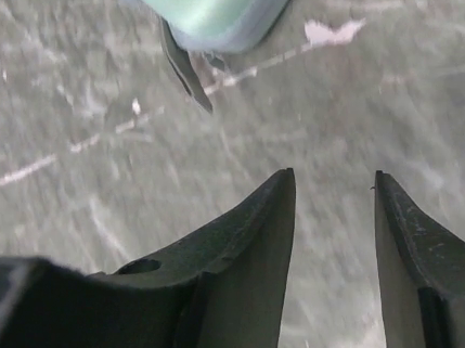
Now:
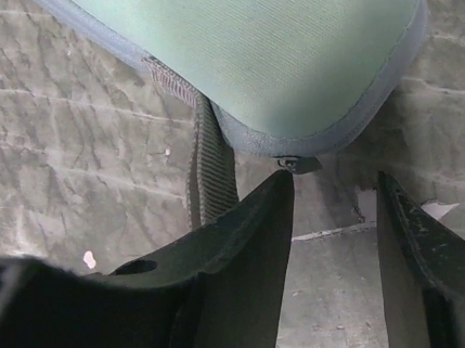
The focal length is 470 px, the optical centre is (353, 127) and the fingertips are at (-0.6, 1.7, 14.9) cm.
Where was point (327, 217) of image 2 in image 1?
[266, 47]
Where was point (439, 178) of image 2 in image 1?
[354, 5]
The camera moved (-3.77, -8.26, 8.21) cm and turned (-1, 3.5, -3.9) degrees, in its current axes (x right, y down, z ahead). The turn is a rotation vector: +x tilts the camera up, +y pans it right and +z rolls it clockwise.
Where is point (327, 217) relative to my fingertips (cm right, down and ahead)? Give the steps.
Match in image 1: (266, 47)
Lens distortion: small
Without the rotation = (266, 47) rotated by (1, -3.5, 3.9) degrees = (242, 31)
Parallax in y = 31 − 217 = -186 px
Pixels from centre = 31 − 127 = -96 px
Depth = (focal length × move down − pixels from centre × move ahead) / parallax = (470 × (-8.26) − (-96) × 8.21) / (-186) = (-3882.2 − (-788.16)) / (-186) = -3094.04 / (-186) = 16.6 cm
Right of the camera = (x − centre x) × depth / focal length = (327 − 353) × 16.6 / 470 = -0.9 cm
Down from the camera = (y − centre y) × depth / focal length = (217 − 127) × 16.6 / 470 = 3.2 cm
From the fingertips = (right, down, depth) − fingertips = (-0.9, 3.2, 16.6) − (-0.6, 1.7, 14.9) = (-0.3, 1.5, 1.7) cm
Between the fingers? no
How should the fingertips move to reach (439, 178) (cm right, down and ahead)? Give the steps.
Match in image 1: (354, 5)
Lens distortion: small
Without the rotation = (354, 5) rotated by (1, -3.5, 3.9) degrees = (334, -5)
Parallax in y = -5 − 178 = -183 px
Pixels from centre = -5 − 127 = -132 px
Depth = (focal length × move down − pixels from centre × move ahead) / parallax = (470 × (-8.26) − (-132) × 8.21) / (-183) = (-3882.2 − (-1083.72)) / (-183) = -2798.48 / (-183) = 15.3 cm
Right of the camera = (x − centre x) × depth / focal length = (439 − 353) × 15.3 / 470 = 2.8 cm
Down from the camera = (y − centre y) × depth / focal length = (178 − 127) × 15.3 / 470 = 1.7 cm
From the fingertips = (right, down, depth) − fingertips = (2.8, 1.7, 15.3) − (-0.6, 1.7, 14.9) = (3.4, 0.0, 0.4) cm
Between the fingers? maybe
